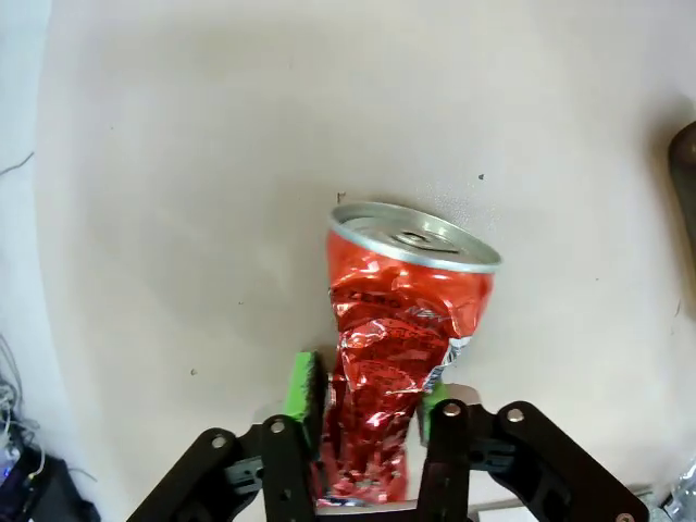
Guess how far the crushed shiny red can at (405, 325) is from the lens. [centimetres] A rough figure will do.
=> Approximately 11 centimetres.
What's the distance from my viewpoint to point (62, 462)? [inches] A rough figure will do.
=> Approximately 7 inches.
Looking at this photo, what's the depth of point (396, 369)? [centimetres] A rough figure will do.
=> Approximately 11 centimetres.
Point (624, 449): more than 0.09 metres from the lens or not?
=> Yes.
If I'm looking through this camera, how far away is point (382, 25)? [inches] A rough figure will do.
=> Approximately 5 inches.
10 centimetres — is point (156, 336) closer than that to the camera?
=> No.
